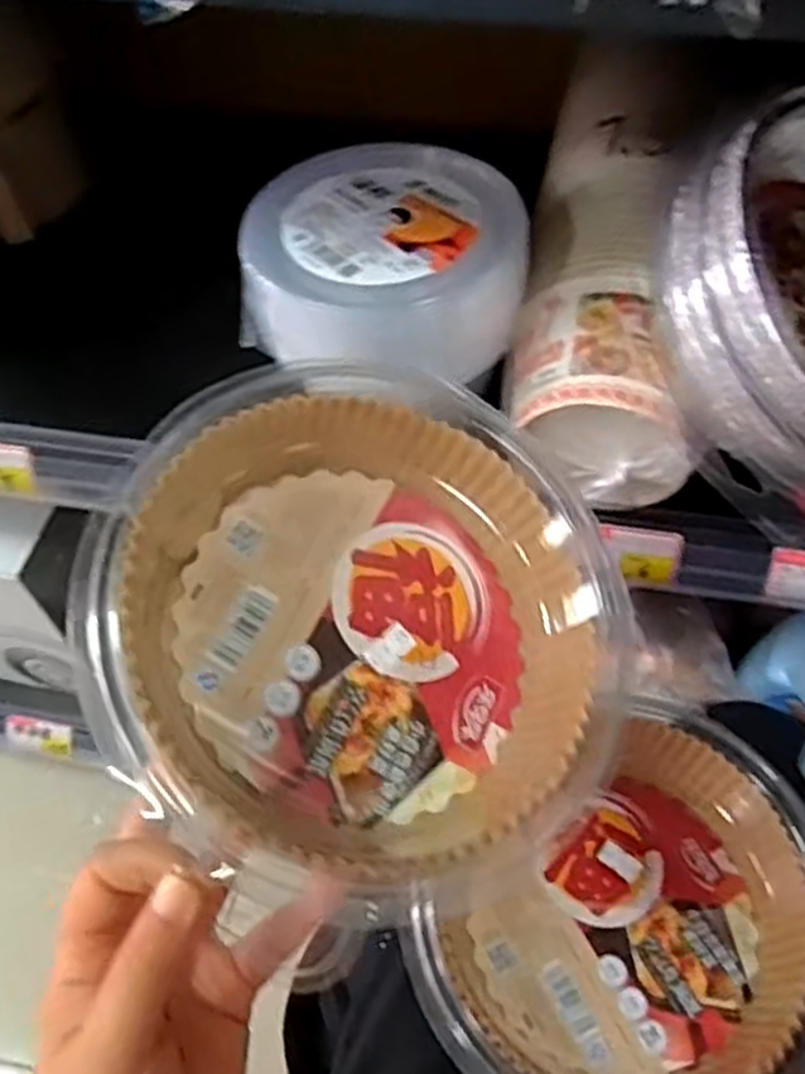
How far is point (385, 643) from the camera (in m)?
0.332
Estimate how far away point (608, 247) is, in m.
0.485
